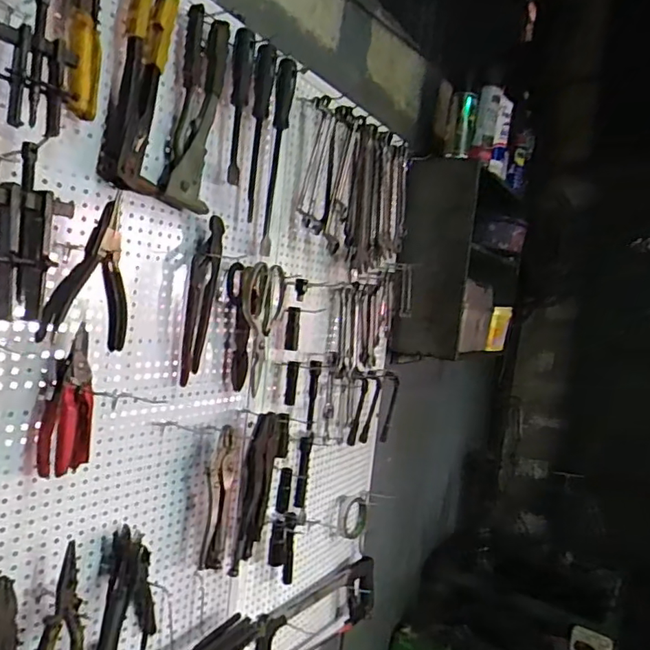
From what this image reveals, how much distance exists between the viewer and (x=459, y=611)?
1725mm

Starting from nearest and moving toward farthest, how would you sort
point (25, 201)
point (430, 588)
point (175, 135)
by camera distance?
point (25, 201) → point (175, 135) → point (430, 588)

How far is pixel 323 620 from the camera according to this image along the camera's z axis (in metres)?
1.289

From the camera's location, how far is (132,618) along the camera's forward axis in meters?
0.780

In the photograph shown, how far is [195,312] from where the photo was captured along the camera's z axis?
787mm

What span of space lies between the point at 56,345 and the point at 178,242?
8.86 inches

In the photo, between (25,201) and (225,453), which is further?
(225,453)

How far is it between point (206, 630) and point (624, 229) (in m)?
1.459

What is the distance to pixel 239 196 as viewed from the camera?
2.854ft

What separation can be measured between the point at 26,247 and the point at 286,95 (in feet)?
1.792

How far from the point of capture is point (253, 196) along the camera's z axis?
892 millimetres

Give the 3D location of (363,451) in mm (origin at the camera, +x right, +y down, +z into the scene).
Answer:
(96, 311, 1348)

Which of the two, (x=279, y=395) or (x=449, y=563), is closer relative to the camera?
(x=279, y=395)

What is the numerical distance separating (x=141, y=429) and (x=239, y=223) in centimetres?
34.5

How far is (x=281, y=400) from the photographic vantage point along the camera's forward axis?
3.382 feet

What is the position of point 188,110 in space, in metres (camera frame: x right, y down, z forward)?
(-0.183, -0.289, 0.736)

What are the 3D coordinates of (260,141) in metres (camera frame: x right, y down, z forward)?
(-0.105, -0.297, 0.883)

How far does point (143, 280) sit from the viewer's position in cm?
73.3

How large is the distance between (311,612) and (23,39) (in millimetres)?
1163

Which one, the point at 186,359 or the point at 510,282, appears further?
the point at 510,282

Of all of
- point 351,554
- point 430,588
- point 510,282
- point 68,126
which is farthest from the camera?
point 510,282

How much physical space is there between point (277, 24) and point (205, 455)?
69.6cm

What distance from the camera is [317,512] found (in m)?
1.195
